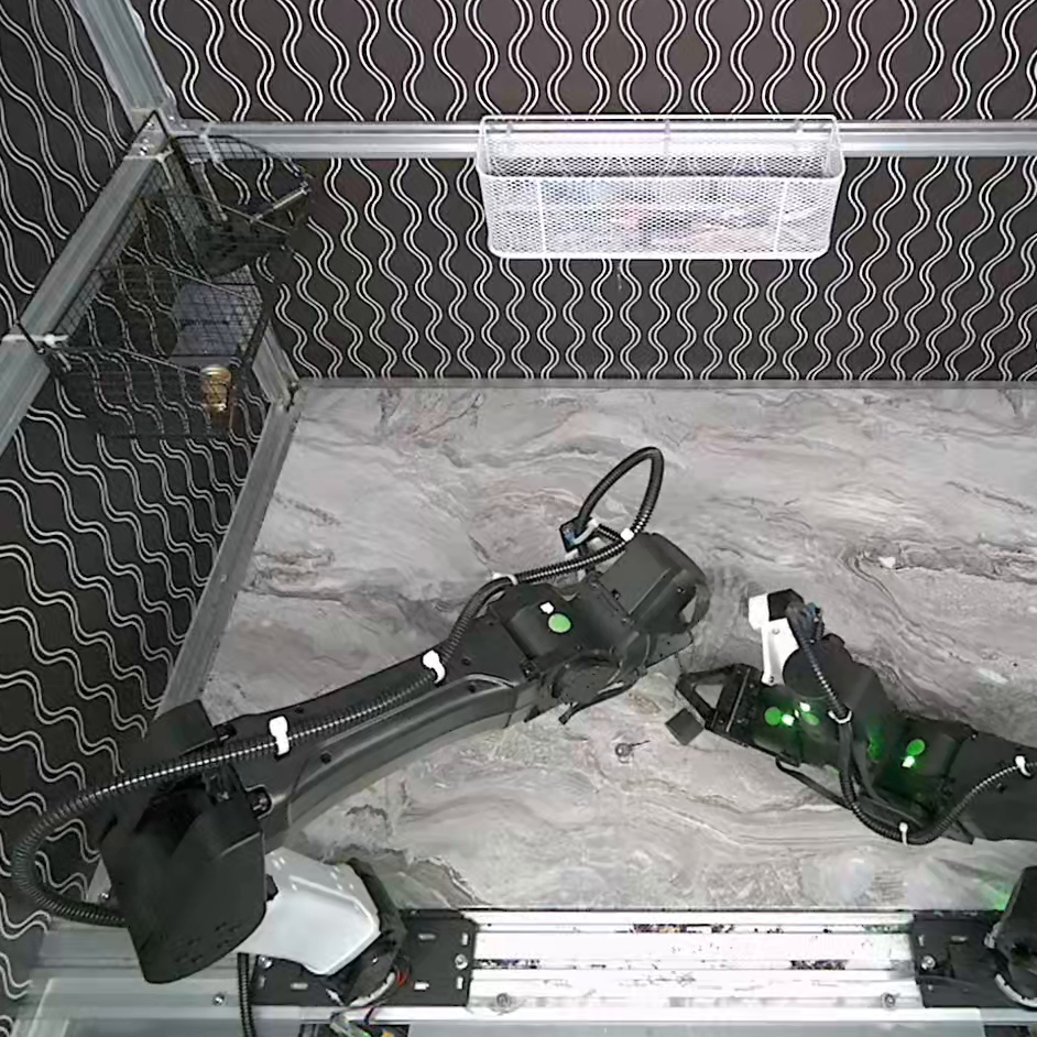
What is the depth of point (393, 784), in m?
0.868
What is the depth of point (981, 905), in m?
0.791
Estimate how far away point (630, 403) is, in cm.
119.7
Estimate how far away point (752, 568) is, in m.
1.018
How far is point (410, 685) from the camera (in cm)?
48.3
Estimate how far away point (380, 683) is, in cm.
49.8
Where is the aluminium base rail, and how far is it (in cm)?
(646, 965), 76.9 cm
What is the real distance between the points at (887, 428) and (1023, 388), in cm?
24.0
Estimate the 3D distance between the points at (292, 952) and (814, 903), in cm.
47.5
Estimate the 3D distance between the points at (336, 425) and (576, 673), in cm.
76.6
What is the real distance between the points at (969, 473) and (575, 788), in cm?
67.0
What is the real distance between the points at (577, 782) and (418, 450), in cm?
51.1
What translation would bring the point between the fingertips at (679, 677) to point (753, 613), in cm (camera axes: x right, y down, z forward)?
6.8, -6.9, -3.3
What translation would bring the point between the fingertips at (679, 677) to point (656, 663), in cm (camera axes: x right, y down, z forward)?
-2.6, -3.7, -9.6
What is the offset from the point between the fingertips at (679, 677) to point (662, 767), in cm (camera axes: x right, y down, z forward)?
-1.5, 11.2, 6.3
